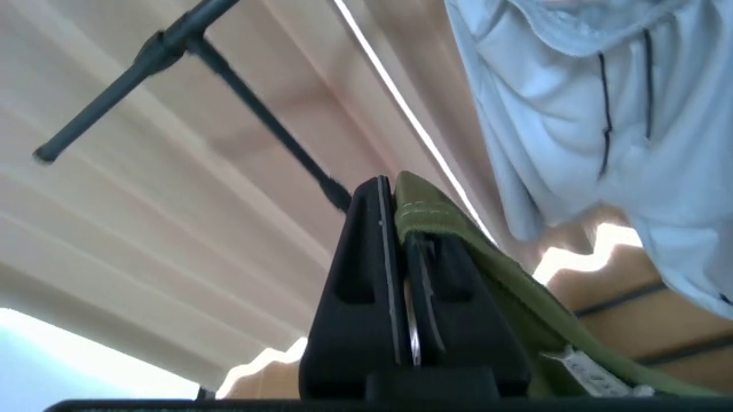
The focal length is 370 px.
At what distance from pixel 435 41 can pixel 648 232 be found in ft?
1.775

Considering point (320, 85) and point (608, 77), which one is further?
point (320, 85)

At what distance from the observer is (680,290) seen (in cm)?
70.8

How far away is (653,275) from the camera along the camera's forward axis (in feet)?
3.403

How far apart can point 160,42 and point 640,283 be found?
4.185 feet

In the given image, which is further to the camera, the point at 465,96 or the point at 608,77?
the point at 465,96

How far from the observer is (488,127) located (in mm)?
770

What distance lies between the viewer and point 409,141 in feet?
2.965

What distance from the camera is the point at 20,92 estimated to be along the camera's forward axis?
778mm

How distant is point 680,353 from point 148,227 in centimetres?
144.1

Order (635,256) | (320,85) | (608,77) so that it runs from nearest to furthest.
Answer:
(608,77)
(320,85)
(635,256)

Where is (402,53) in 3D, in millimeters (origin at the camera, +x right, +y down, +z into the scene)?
(88, -311, 742)

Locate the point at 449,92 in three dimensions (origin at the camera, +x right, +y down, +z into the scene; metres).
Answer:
(0.197, -0.253, 0.804)

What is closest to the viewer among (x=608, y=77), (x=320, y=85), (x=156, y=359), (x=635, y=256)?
(x=608, y=77)

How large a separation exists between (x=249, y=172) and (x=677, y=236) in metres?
0.887

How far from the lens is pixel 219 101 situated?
80.2 cm

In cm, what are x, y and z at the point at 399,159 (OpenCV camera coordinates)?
(10.2, -12.3, 94.7)

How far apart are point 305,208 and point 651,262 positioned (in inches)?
39.84

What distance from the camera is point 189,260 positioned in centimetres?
115.0

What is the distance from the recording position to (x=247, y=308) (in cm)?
136.9

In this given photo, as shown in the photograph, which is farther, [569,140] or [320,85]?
[320,85]

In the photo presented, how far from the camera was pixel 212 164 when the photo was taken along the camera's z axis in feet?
2.996

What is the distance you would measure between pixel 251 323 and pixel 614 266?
1.275m
